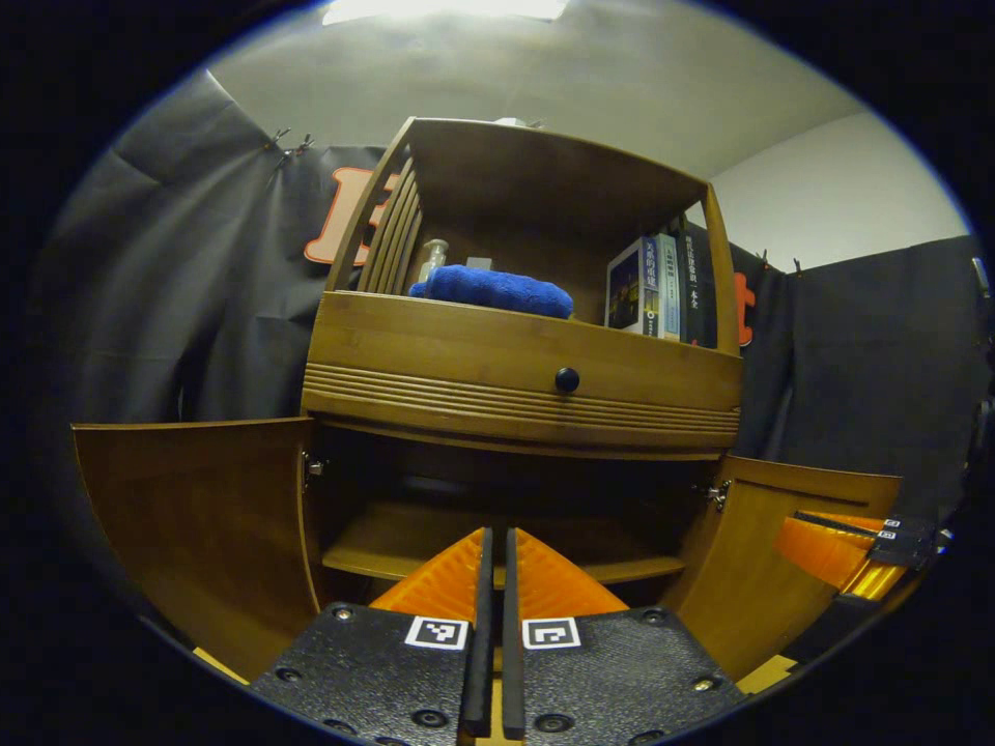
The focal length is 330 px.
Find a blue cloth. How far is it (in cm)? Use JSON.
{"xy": [472, 286], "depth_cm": 36.2}
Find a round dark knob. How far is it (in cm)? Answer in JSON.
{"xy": [569, 379], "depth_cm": 32.2}
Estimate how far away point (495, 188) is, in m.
0.58
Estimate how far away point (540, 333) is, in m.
0.33
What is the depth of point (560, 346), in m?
0.34
